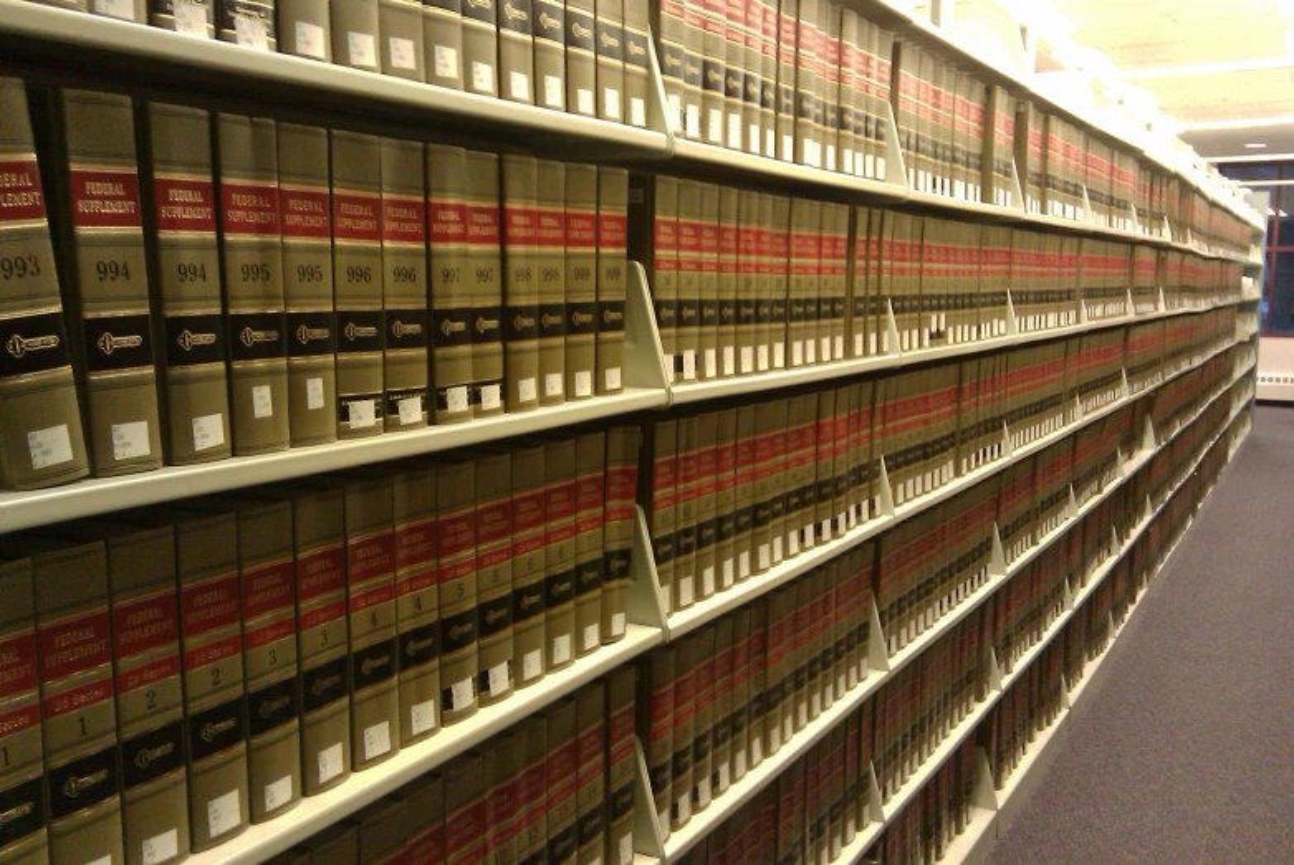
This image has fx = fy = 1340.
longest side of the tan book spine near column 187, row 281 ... 0.25 meters
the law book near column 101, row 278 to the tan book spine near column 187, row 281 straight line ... 0.07 meters
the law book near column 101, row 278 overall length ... 0.26 meters
